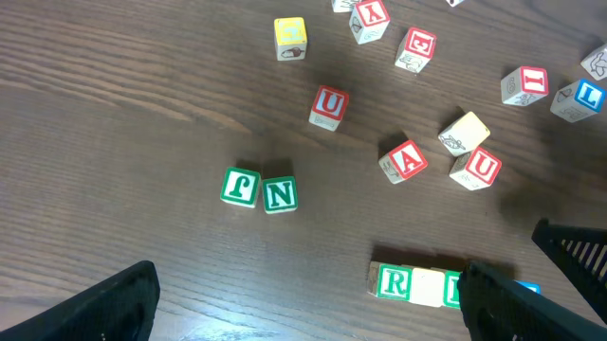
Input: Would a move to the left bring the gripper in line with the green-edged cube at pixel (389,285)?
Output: No
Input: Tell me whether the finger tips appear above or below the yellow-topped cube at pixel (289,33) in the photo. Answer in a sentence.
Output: The finger tips appear below the yellow-topped cube at pixel (289,33) in the photo.
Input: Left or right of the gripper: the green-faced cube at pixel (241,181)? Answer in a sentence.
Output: The green-faced cube at pixel (241,181) is positioned to the gripper's left.
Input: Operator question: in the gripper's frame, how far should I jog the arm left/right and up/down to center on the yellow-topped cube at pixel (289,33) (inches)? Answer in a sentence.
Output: The sideways and vertical offset from the gripper's axis to the yellow-topped cube at pixel (289,33) is 0.6 in to the left and 2.4 in up.
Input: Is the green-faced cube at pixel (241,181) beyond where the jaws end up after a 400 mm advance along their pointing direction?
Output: No
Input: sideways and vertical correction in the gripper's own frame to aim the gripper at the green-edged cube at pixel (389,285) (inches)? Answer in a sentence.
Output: In gripper coordinates, pointing the fingers straight at the green-edged cube at pixel (389,285) calls for a shift of 2.9 in to the right and 5.3 in down.
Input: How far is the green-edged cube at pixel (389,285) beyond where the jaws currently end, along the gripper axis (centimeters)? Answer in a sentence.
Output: Projected onto the approach axis, the distance from the fingertips to the green-edged cube at pixel (389,285) comes to 12.5 cm.
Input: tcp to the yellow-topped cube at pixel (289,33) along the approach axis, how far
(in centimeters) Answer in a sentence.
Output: In the pointing direction, the distance still to close between the jaws and the yellow-topped cube at pixel (289,33) is 26.5 cm.
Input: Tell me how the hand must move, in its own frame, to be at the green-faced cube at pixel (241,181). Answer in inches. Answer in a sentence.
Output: Using the gripper's own axes, the move from the fingertips to the green-faced cube at pixel (241,181) is 2.2 in to the left, 2.2 in down and 6.7 in forward.
